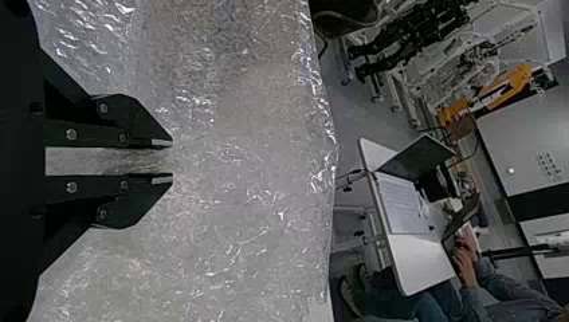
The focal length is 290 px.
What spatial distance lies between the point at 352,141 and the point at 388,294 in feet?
4.677

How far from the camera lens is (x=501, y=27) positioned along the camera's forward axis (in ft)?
16.480

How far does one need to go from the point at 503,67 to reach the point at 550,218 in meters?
3.398

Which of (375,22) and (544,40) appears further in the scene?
(544,40)

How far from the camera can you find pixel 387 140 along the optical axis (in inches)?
130.69

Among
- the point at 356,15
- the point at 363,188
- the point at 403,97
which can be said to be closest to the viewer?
the point at 356,15

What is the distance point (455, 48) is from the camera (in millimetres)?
4467

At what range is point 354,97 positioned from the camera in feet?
10.233

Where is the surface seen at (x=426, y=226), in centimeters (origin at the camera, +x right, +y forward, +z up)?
(60.5, 127.7, -29.2)

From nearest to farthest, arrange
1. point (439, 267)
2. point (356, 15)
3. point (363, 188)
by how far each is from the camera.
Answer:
point (439, 267) → point (356, 15) → point (363, 188)

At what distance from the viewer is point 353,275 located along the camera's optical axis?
1906 mm

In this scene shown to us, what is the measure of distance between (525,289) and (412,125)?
9.902ft

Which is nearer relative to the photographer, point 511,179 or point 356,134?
point 356,134

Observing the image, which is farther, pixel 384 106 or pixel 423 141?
pixel 384 106

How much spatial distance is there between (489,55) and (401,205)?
3395mm

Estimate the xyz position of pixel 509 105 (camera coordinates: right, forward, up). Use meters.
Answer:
(5.064, 6.622, 1.254)

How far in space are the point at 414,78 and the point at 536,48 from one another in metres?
2.994

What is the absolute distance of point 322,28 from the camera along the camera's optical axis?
77.81 inches

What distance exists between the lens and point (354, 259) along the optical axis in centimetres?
198.1

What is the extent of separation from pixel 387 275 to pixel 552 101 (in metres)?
6.821

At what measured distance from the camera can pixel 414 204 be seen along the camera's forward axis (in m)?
1.264

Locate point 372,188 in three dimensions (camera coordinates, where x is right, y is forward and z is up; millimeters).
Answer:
(312, 1086, -107)

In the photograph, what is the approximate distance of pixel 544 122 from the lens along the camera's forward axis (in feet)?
20.097
